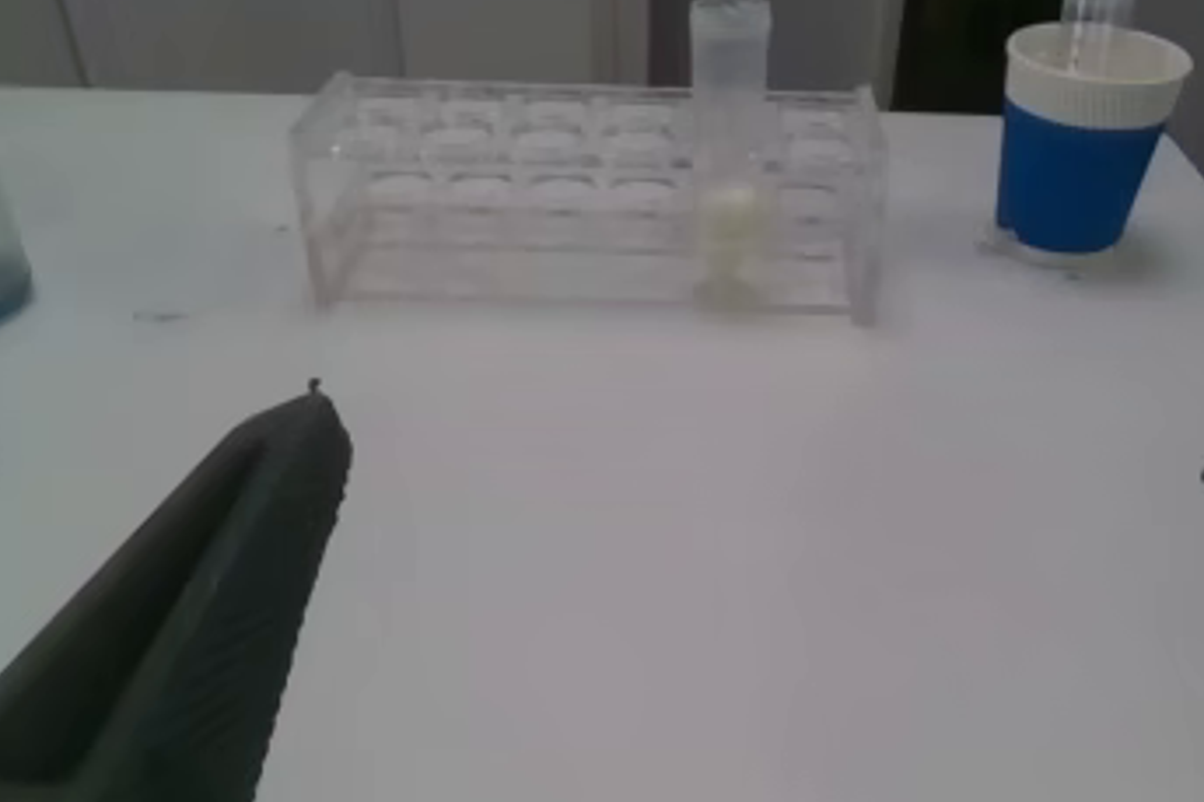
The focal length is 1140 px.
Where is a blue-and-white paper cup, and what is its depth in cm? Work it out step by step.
Location: (1086, 113)
Edges: (1082, 257), (1098, 68)
Apparent size = √((1098 - 1082)² + (257 - 68)²) = 190 px
Actual size ≈ 8.6 cm
Depth = focal length · actual size / apparent size = 1140 · 8.6 / 190 = 51.6 cm
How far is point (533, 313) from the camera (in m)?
0.482
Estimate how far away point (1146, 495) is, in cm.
39.7
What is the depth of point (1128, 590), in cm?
36.1
